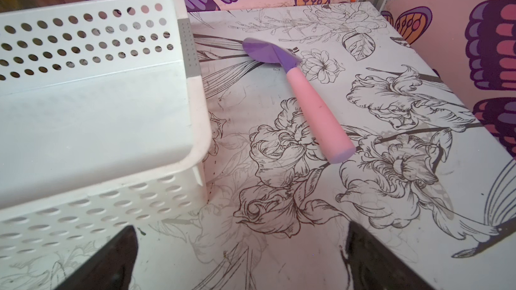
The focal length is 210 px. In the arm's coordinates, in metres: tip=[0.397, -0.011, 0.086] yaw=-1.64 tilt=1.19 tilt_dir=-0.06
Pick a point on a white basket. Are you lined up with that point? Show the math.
White basket: at (76, 124)
Where the gripper would land, going straight down: (244, 268)
Error right in the picture ≈ -0.178 m
Error up in the picture ≈ 0.118 m
Picture right, in the arm's axes = (cos(yaw), sin(yaw)) = (cos(-1.64), sin(-1.64)) = (-0.069, -0.998)
Picture up, in the arm's axes = (-sin(yaw), cos(yaw)) = (0.998, -0.069)
Move = error right × picture right + error up × picture up = -0.178 × (-0.069, -0.998) + 0.118 × (0.998, -0.069) = (0.130, 0.170) m
Goal = tip + move = (0.397, -0.011) + (0.130, 0.170) = (0.527, 0.159) m
Length of the move = √(0.130² + 0.170²) = 0.214 m
Lined up (within 0.02 m)? 0.214 ≥ 0.02, so no
